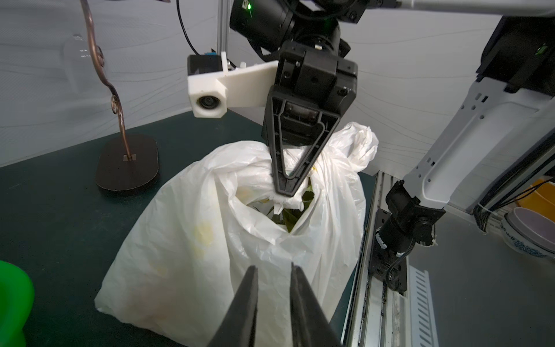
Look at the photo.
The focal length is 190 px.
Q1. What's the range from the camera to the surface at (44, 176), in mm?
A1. 402 mm

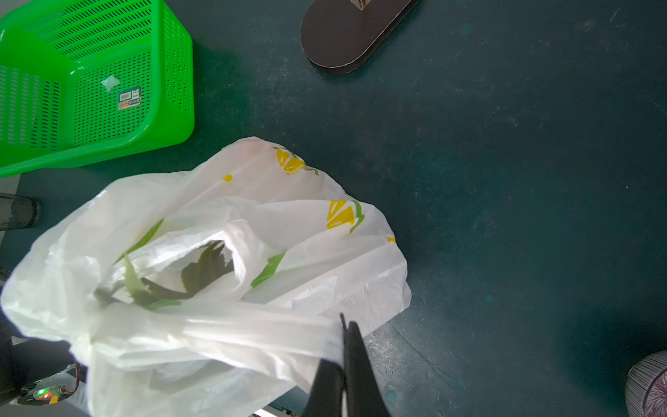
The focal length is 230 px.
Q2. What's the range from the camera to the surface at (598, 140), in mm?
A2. 275 mm

